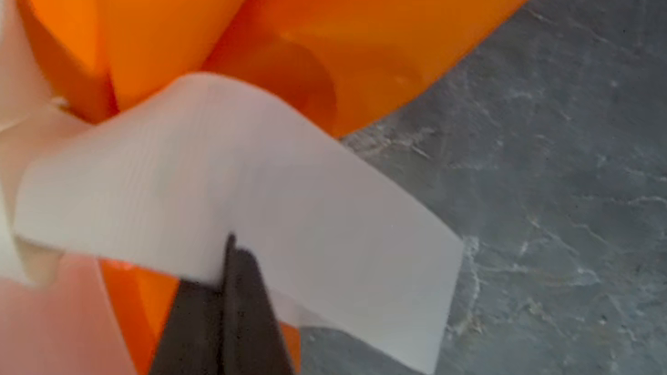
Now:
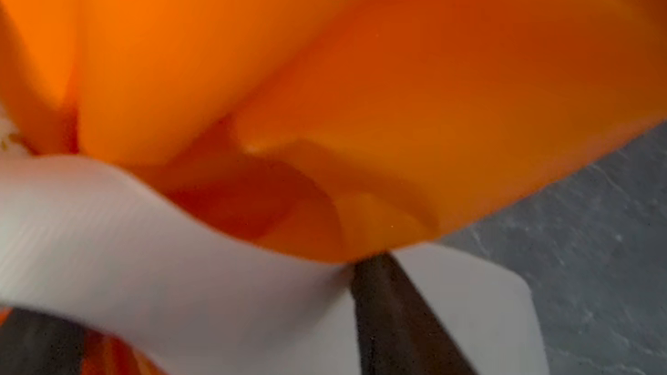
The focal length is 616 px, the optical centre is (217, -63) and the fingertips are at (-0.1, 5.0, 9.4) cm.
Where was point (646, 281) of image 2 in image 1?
[648, 117]
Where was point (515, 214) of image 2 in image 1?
[514, 84]
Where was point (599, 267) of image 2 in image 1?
[602, 114]
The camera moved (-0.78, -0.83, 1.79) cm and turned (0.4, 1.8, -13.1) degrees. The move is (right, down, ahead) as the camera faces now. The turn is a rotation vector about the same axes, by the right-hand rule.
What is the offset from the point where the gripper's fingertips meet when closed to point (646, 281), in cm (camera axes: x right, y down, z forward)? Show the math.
In image 1: (648, 117)
Lens distortion: small
With the camera's turn undone = (648, 117) rotated by (-0.4, -1.8, 13.1) degrees = (570, 207)
Parallax in x = 570 − 646 = -76 px
Pixels from centre = 570 − 217 = 353 px
Depth = (focal length × move right − pixels from centre × move ahead) ÷ parallax = (616 × (-0.78) − 353 × 1.79) ÷ (-76) = (-480.48 − 631.87) ÷ (-76) = -1112.35 ÷ (-76) = 14.6 cm
Right of the camera ≈ 10.2 cm
Down from the camera ≈ 7.7 cm
From the fingertips = (right, down, depth) − fingertips = (10.2, 7.7, 14.6) − (-0.1, 5.0, 9.4) = (10.3, 2.7, 5.2) cm
Between the fingers? no
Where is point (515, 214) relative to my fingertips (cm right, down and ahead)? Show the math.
In image 1: (514, 84)
Lens distortion: small, but non-square pixels can throw off triangulation
Depth ≈ 15.0 cm
Right of the camera ≈ 7.3 cm
Down from the camera ≈ 6.3 cm
From the fingertips = (right, down, depth) − fingertips = (7.3, 6.3, 15.0) − (-0.1, 5.0, 9.4) = (7.4, 1.3, 5.6) cm
Between the fingers? no
